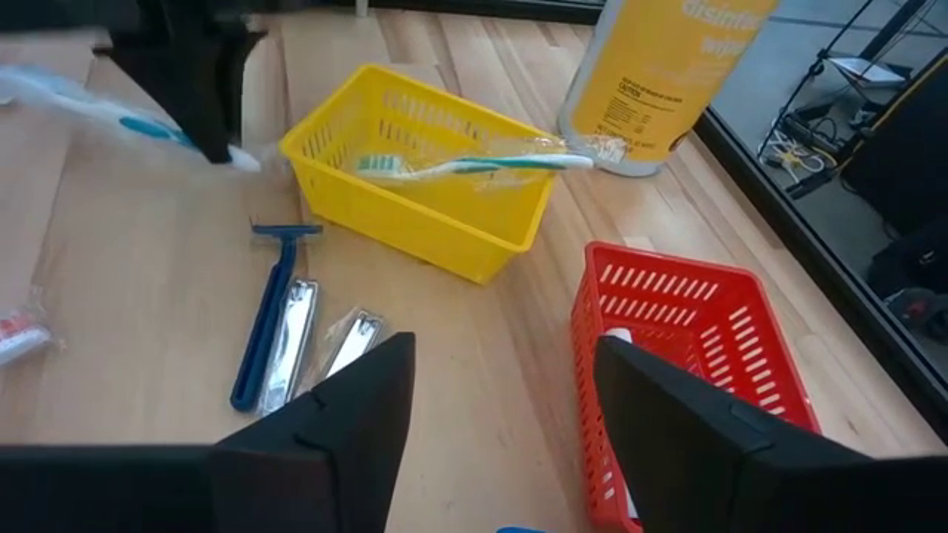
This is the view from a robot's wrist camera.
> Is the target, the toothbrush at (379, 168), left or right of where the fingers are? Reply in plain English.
Relative to the gripper, the toothbrush at (379, 168) is on the left.
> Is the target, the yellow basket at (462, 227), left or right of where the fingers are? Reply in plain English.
Relative to the gripper, the yellow basket at (462, 227) is on the left.
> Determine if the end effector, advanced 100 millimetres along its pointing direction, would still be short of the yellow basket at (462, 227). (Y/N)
Y.
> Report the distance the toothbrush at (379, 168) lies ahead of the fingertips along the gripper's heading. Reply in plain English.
Looking down the gripper's axis, the fingertips are behind the toothbrush at (379, 168) by 230 millimetres.
